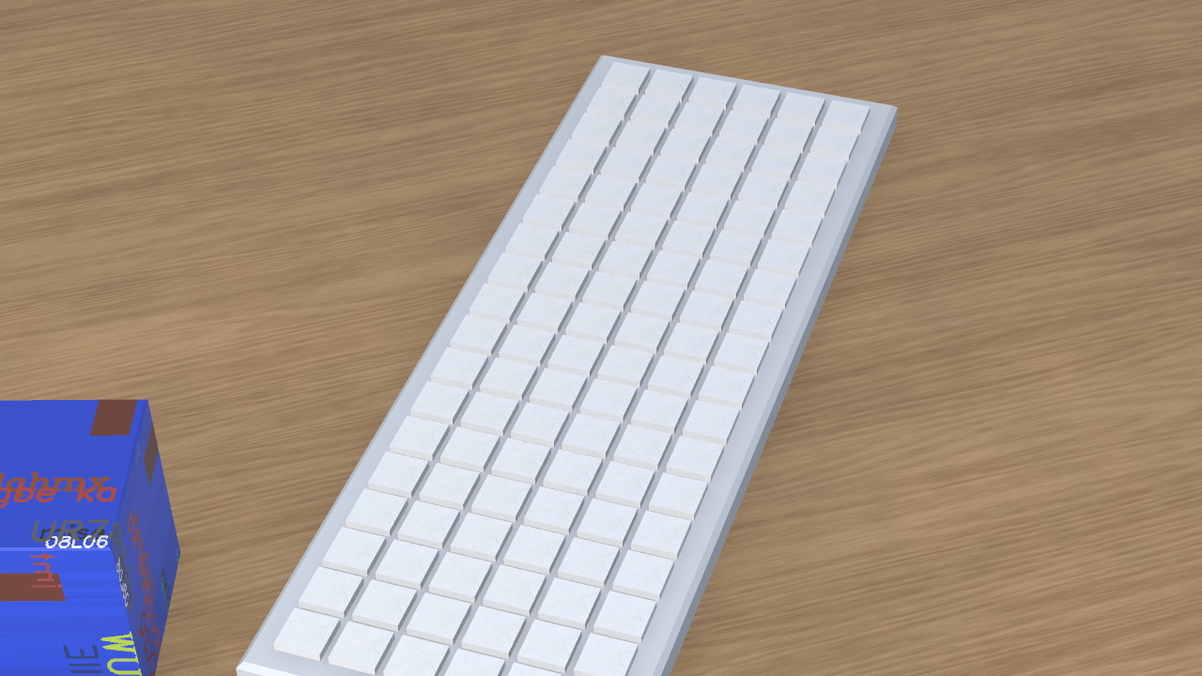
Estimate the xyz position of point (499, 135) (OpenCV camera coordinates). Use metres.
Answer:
(-0.043, -0.085, 0.962)

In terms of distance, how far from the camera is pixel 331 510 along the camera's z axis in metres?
0.78

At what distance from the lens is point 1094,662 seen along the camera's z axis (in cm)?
74.0

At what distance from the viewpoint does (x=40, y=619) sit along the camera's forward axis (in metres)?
0.71

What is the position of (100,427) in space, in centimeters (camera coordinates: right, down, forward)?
(-15.9, 2.8, 72.8)

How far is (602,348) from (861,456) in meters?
0.10

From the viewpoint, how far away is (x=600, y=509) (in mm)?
774

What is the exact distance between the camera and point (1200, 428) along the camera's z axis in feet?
2.69

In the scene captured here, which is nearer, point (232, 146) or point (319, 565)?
point (319, 565)

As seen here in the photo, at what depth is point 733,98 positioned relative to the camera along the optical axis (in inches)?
37.57

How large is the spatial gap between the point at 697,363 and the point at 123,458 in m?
0.22

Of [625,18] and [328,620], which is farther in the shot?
[625,18]

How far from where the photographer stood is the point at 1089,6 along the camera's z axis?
1.02 metres

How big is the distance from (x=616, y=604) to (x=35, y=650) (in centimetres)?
18.4

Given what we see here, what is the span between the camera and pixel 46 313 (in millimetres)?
884

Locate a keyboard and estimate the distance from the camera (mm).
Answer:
(591, 391), 817 mm

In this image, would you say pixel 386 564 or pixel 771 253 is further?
pixel 771 253

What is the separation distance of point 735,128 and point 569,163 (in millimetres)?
71
